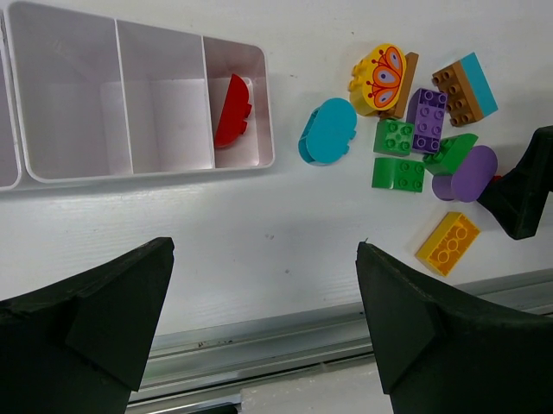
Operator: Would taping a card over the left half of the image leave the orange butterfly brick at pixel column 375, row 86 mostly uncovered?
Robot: Yes
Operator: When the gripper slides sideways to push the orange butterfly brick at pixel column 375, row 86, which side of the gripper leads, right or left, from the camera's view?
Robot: Right
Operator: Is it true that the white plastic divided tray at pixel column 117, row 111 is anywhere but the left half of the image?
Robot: No
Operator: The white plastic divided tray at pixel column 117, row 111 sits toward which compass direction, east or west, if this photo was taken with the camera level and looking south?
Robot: East
